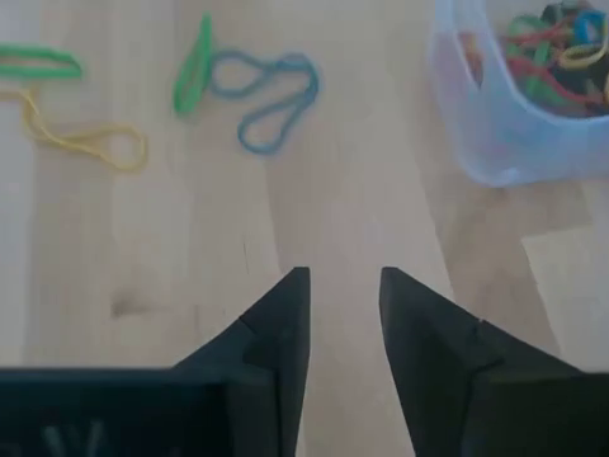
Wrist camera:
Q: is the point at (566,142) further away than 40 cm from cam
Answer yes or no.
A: No.
